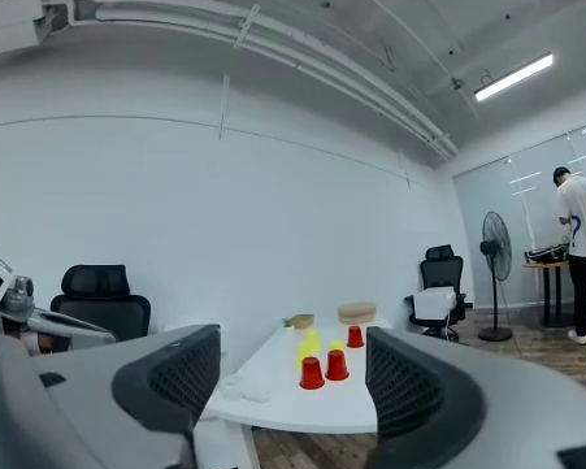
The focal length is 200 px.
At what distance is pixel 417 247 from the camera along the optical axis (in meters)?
2.362

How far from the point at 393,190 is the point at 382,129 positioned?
107.7 cm

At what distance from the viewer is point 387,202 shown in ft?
7.212

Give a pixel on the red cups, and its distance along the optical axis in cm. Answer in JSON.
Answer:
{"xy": [337, 367], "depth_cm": 51.2}

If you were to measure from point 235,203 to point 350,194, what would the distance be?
1140mm

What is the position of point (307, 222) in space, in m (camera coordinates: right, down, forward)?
(0.114, -0.093, 1.551)

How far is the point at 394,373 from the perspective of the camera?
0.063m

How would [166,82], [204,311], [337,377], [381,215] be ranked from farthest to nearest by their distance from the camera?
[381,215] → [166,82] → [204,311] → [337,377]

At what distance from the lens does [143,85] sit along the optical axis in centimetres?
108.1

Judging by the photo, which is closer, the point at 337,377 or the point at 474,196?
the point at 337,377

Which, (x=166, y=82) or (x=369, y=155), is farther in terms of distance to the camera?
(x=369, y=155)

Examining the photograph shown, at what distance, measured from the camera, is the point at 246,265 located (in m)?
1.246

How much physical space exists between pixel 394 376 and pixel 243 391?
0.567 meters

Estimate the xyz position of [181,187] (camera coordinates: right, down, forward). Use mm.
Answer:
(-712, -297, 1132)

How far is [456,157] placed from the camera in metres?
2.891

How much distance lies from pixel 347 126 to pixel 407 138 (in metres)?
1.724

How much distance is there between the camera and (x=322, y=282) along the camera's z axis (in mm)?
1507

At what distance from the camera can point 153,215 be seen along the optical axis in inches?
40.27
